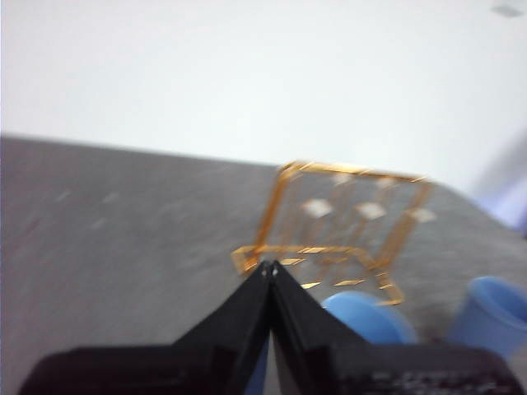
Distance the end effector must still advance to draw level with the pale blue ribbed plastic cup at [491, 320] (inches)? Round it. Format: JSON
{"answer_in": 9}
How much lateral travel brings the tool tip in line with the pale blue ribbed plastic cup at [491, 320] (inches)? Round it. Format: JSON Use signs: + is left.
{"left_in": -10}
